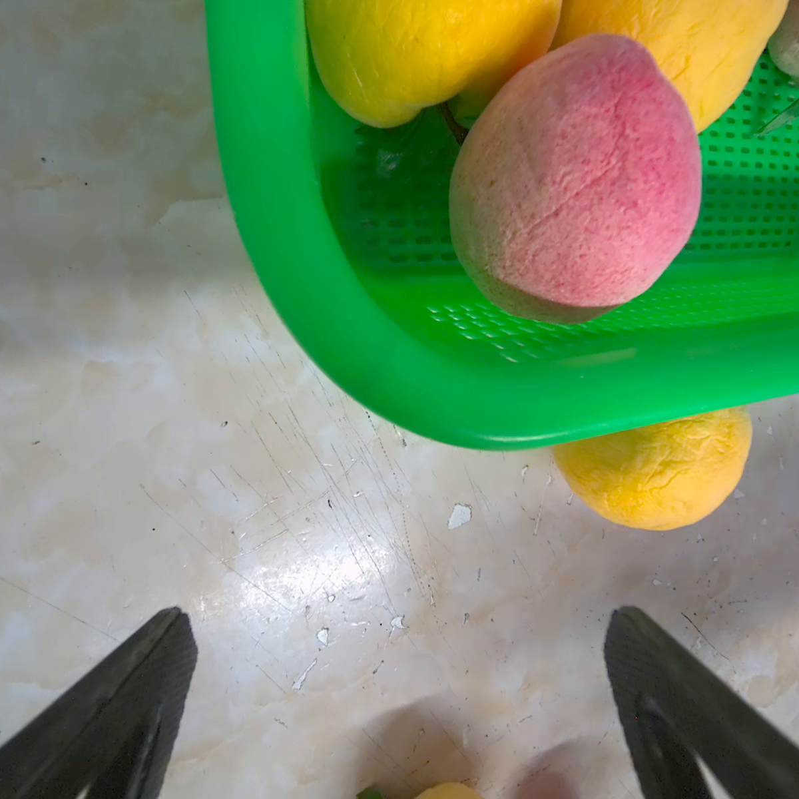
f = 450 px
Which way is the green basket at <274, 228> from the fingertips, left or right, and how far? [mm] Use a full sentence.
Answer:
Relative to the jaws, the side-to-side position of the green basket at <274, 228> is 21 millimeters to the left.
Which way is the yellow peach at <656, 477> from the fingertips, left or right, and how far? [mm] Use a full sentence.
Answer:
Relative to the jaws, the side-to-side position of the yellow peach at <656, 477> is 100 millimeters to the right.
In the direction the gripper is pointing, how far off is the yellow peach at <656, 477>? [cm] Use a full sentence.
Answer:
The approach-axis offset between the TCP and the yellow peach at <656, 477> is 7.4 centimeters.
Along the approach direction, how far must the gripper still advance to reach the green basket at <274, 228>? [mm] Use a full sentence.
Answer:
The forward distance from the fingertips along the gripper's pointing direction to the green basket at <274, 228> is 22 millimeters.
